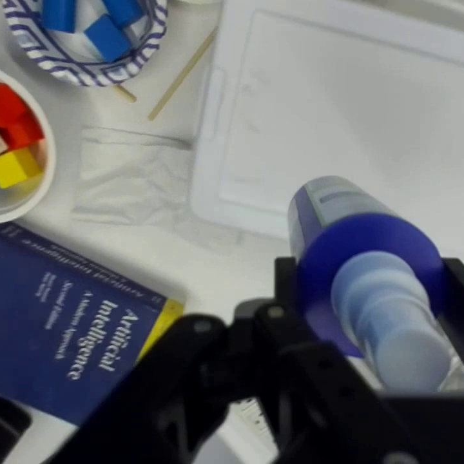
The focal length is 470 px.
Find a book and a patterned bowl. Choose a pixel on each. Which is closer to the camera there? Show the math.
Book: pixel (45, 326), depth ≈ 53.6 cm
Patterned bowl: pixel (62, 52), depth ≈ 46.6 cm
Depths: 46.6 < 53.6
Closer: patterned bowl
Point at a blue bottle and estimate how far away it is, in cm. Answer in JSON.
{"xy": [371, 269], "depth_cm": 14.7}
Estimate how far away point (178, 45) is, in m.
0.485
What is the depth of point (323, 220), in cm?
16.9
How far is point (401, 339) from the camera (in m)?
0.123
